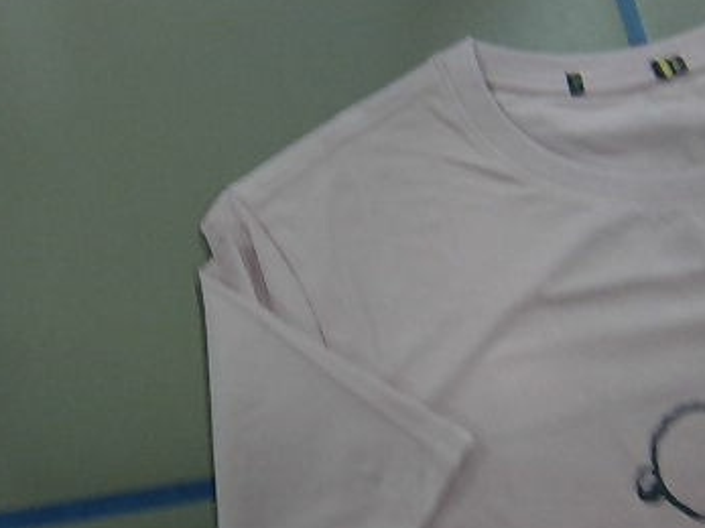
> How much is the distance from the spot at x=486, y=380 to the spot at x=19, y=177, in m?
0.256 m.
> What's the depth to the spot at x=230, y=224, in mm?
476 mm.
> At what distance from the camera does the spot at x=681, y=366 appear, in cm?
46.2 cm.
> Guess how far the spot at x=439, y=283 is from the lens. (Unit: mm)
470 mm.
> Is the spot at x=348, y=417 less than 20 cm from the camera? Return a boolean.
False
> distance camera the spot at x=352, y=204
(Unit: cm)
48.1 cm.
